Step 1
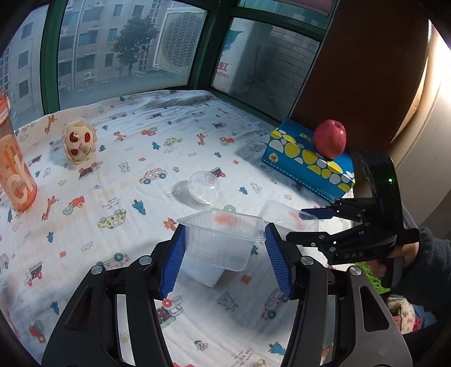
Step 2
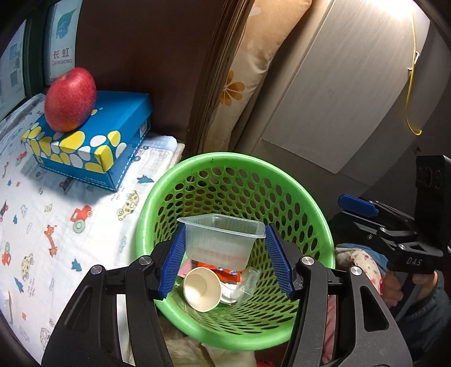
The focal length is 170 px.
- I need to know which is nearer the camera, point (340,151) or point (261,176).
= point (261,176)
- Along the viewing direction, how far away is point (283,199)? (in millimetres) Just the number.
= 295
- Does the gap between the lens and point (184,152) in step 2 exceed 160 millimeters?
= yes
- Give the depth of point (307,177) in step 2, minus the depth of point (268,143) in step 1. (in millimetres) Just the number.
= 296
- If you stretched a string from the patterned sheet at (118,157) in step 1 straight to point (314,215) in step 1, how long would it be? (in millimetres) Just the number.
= 372
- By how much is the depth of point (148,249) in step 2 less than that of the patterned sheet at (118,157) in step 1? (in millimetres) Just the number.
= 151
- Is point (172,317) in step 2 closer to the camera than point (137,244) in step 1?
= yes
